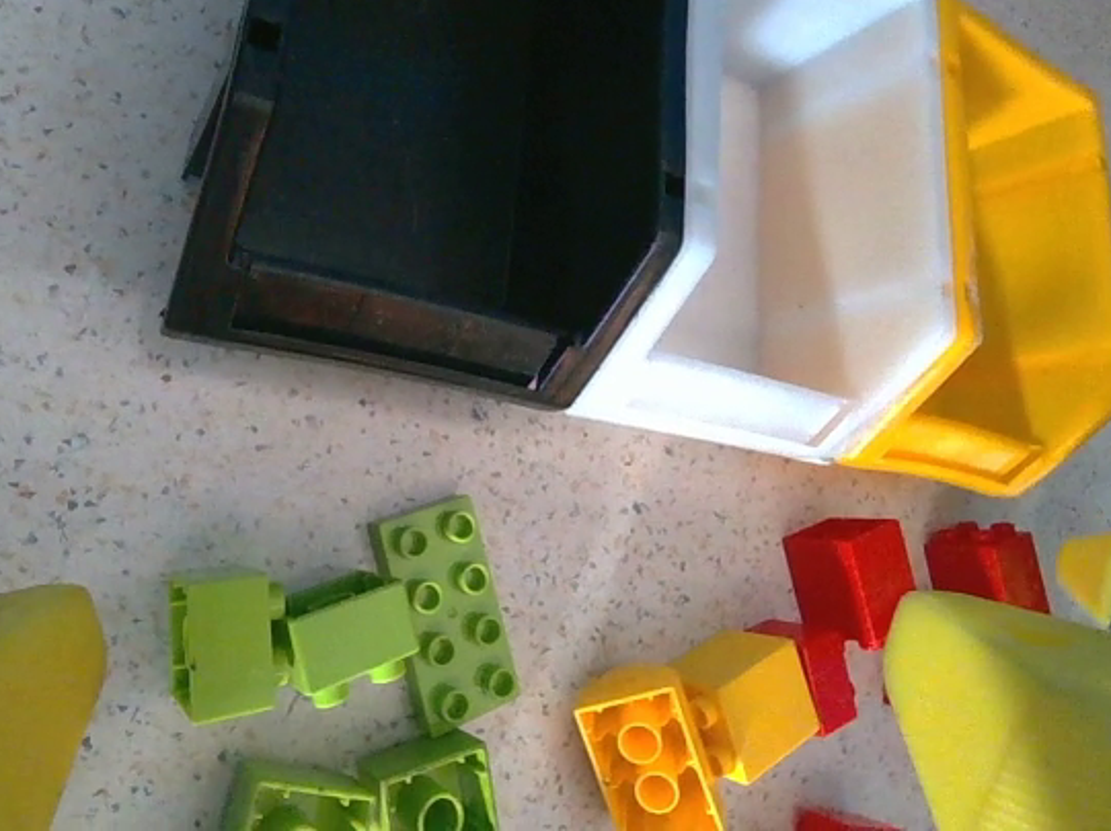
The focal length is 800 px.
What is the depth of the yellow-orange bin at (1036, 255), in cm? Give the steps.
Actual size ≈ 18.1 cm
Opposite edges: (974, 489), (1060, 75)
Apparent size = √((1060 - 974)² + (489 - 75)²) = 423 px
Distance from the camera = focal length · actual size / apparent size = 800 · 18.1 / 423 = 34.2 cm
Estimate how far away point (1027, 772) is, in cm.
7.0
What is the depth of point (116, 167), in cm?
22.3
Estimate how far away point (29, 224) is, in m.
0.210
